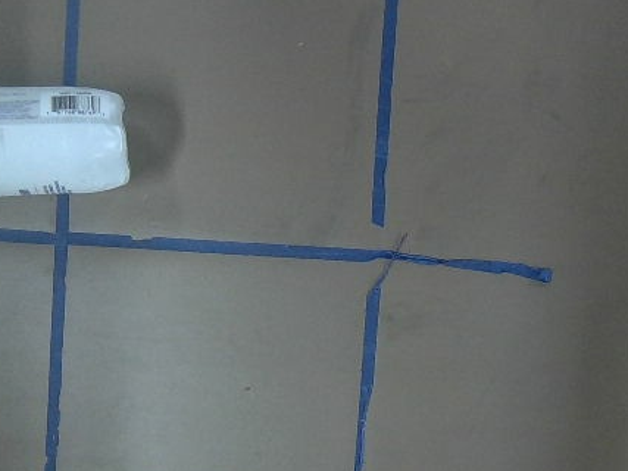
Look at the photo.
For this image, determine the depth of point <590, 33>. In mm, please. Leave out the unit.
520
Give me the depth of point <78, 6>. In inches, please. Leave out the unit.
21.2
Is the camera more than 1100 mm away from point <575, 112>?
nope
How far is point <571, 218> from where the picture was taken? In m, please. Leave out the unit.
0.516
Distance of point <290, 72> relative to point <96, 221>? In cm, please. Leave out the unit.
18.7
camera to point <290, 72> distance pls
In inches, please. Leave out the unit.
20.8
